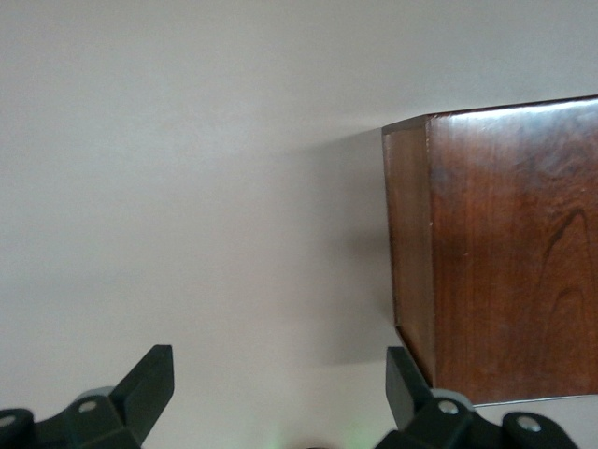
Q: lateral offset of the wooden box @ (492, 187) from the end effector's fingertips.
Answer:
right by 8.3 inches
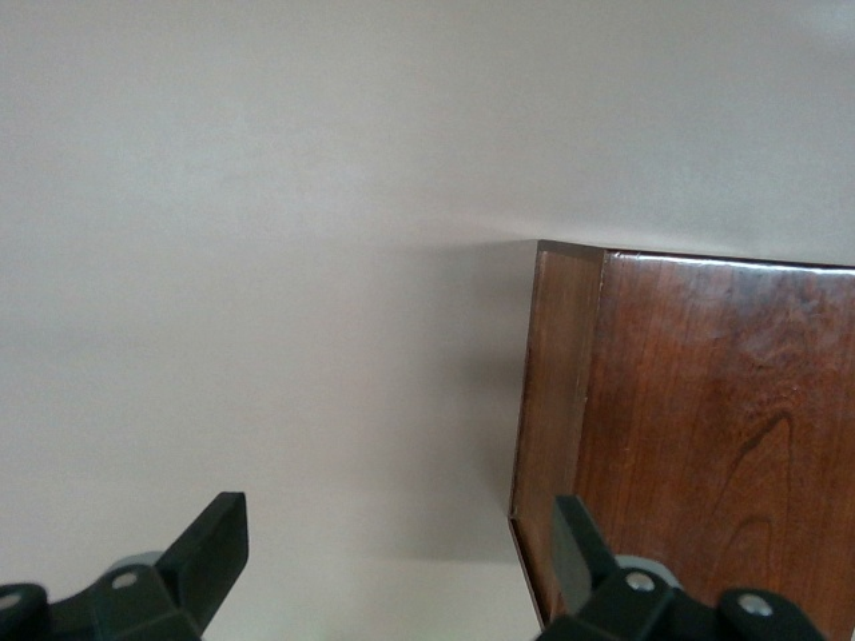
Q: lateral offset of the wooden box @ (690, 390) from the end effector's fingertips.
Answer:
right by 8.2 inches
